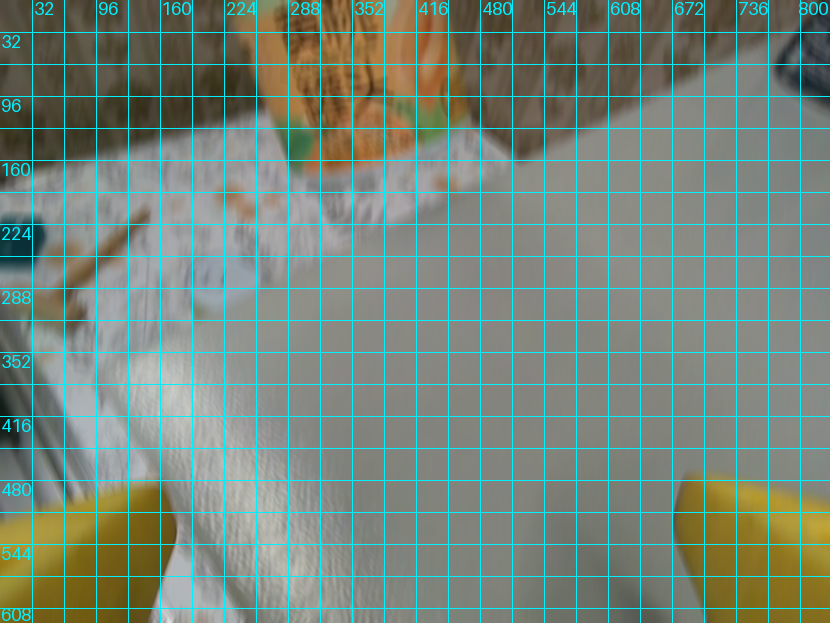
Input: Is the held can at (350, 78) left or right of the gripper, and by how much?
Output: 2.1 cm left
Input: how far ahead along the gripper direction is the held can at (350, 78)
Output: about 10.1 cm
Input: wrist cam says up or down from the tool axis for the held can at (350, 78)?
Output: up
